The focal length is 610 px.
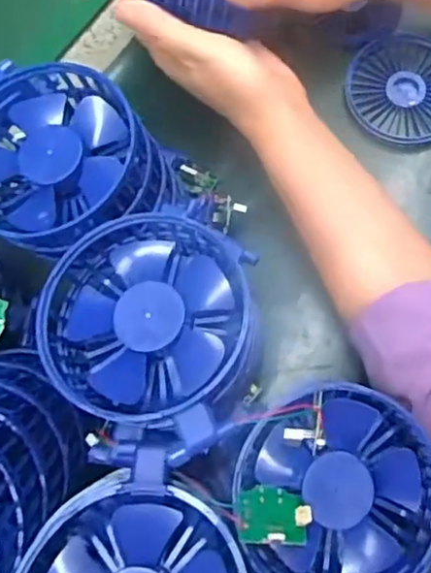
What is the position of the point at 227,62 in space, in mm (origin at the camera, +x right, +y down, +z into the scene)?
(6, -131, 346)

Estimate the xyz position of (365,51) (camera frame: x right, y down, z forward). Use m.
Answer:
(0.112, -0.176, 0.432)

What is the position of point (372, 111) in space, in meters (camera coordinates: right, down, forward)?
(0.114, -0.127, 0.426)

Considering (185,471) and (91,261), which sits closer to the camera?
(185,471)

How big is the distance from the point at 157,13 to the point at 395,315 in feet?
0.72

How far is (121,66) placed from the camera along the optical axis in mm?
456

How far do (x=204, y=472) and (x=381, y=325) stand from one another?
12.8 cm

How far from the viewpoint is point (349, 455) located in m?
0.28

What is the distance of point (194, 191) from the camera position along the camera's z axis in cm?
42.7

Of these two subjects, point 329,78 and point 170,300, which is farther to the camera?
point 329,78

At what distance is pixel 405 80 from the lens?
0.43m

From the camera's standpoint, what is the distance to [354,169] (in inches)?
14.14

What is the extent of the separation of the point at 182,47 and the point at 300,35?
12.4 cm

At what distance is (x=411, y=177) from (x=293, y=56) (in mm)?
124

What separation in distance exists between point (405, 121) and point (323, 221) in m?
0.13

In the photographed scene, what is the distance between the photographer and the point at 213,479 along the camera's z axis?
0.894 feet

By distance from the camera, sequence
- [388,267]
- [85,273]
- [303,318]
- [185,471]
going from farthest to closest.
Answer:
[303,318] → [388,267] → [85,273] → [185,471]

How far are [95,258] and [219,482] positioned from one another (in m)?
0.12

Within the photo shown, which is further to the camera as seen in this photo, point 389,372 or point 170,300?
point 389,372

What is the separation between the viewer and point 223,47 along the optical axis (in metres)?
0.35

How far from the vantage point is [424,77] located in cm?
42.7

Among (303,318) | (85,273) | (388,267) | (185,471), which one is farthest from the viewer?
(303,318)

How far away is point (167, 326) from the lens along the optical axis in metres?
0.28
